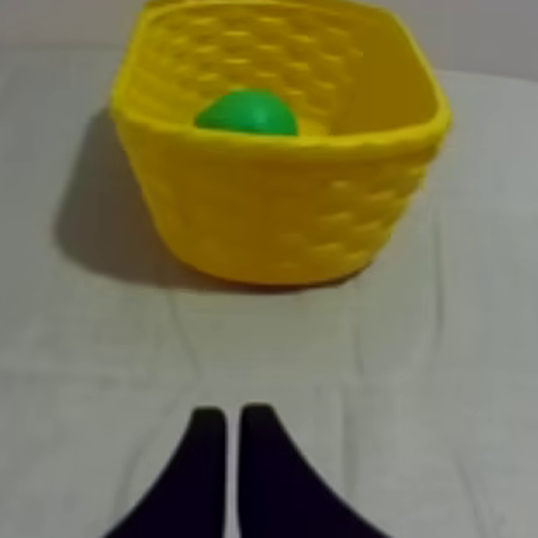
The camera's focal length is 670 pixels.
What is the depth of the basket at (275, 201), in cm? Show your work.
Real size ≈ 17.1 cm
Edges: (115, 123), (438, 150)
Size in pixels = √((438 − 115)² + (150 − 123)²) = 324 px
Depth = focal length × real size / size in pixels = 670 × 17.1 / 324 = 35.4 cm
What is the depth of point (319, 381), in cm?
35.8
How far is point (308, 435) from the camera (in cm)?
33.2
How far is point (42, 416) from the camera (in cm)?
33.3
